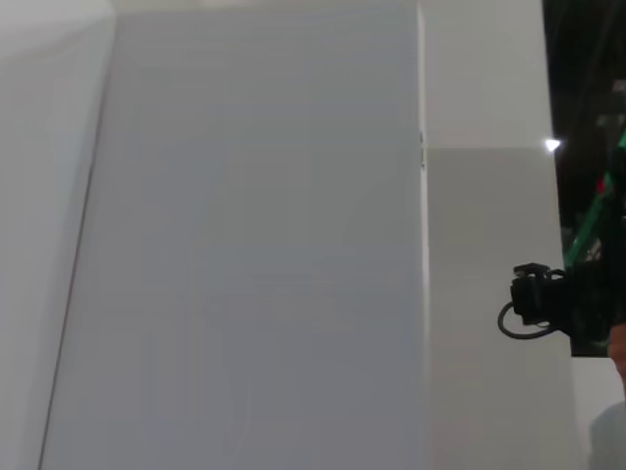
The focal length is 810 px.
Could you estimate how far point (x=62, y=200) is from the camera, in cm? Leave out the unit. 82.6
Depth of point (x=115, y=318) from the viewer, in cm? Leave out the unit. 82.3
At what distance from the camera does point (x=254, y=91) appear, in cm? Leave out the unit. 93.5
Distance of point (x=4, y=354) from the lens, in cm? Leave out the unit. 70.8
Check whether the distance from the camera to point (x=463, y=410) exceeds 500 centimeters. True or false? False.
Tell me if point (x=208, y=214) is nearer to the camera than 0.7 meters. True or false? False.
